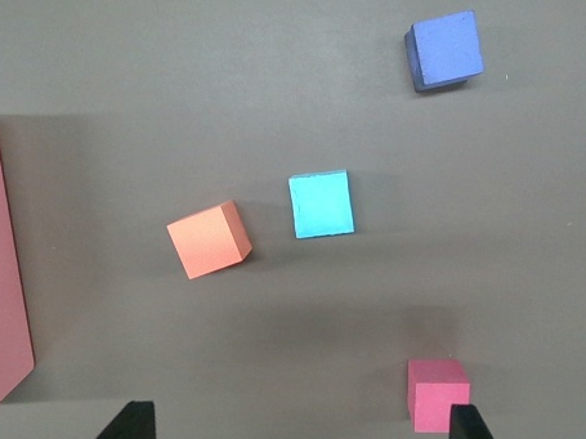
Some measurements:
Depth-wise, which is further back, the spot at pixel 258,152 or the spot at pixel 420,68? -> spot at pixel 258,152
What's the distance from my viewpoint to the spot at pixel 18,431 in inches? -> 25.0
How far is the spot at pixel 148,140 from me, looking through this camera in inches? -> 22.2
